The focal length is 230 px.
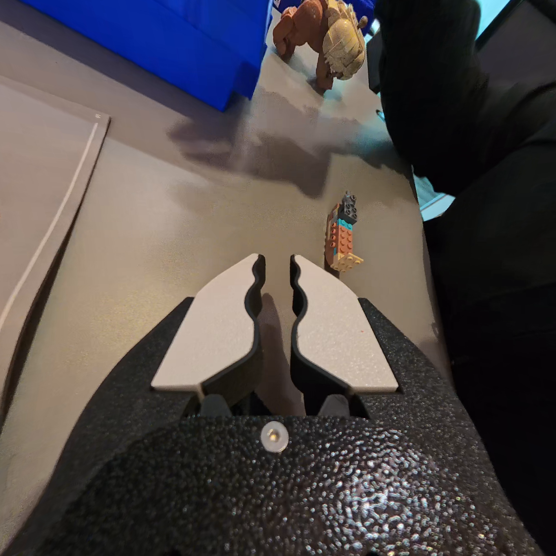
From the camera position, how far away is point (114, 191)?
14.9 centimetres

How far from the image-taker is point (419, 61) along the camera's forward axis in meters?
0.267

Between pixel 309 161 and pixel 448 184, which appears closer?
pixel 309 161

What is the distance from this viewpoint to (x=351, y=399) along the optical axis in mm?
62

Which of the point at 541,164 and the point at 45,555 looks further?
the point at 541,164

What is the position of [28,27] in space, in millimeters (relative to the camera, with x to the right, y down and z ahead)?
(-177, -178, 165)

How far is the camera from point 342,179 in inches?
11.35

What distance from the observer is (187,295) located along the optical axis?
145 millimetres

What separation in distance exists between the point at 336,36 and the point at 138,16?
25.4cm

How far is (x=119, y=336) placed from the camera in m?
0.121

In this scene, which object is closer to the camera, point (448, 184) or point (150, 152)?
point (150, 152)

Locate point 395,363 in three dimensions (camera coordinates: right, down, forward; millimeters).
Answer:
(35, 25, 69)

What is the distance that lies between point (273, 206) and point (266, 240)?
4.1 cm

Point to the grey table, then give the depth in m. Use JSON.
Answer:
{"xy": [144, 246], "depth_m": 0.145}

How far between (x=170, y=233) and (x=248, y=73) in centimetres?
15.4

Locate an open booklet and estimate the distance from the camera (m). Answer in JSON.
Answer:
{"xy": [39, 180], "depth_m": 0.129}

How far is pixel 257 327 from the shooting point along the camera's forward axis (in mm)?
80

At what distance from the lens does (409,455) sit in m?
0.046

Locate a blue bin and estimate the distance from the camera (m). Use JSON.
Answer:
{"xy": [150, 39], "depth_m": 0.181}

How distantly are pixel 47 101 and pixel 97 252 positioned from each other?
11.1cm
